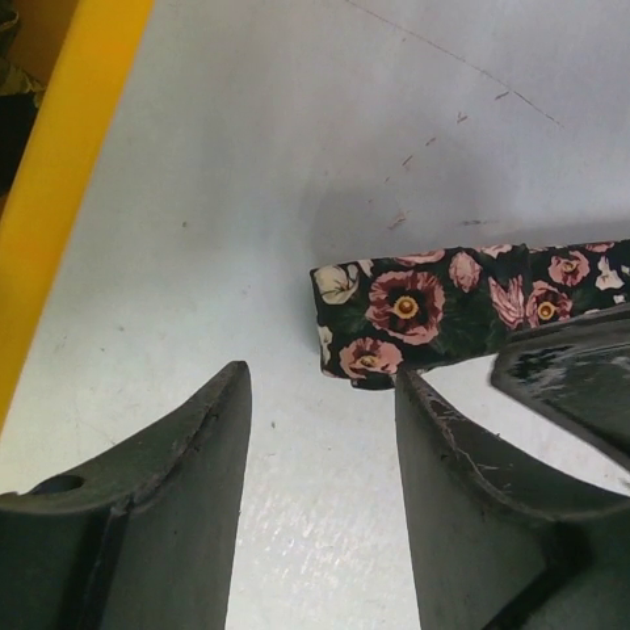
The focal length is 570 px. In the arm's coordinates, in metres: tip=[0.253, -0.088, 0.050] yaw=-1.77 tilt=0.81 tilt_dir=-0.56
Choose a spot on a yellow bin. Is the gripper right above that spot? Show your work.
Yellow bin: pixel (78, 40)
Spot straight below the gripper: (272, 352)
Offset right in the image ≈ -0.053 m
Offset up in the image ≈ 0.074 m
Image right, in the arm's axes = (cos(yaw), sin(yaw)) = (cos(-1.77), sin(-1.77)) = (-0.198, -0.980)
Image up, in the arm's axes = (-sin(yaw), cos(yaw)) = (0.980, -0.198)
Move = offset right × image right + offset up × image up = -0.053 × (-0.198, -0.980) + 0.074 × (0.980, -0.198) = (0.083, 0.037) m
Goal = tip + move = (0.253, -0.088) + (0.083, 0.037) = (0.336, -0.051) m
Distance to move = √(0.083² + 0.037²) = 0.091 m
Lined up (within 0.02 m)? 0.091 ≥ 0.02, so no
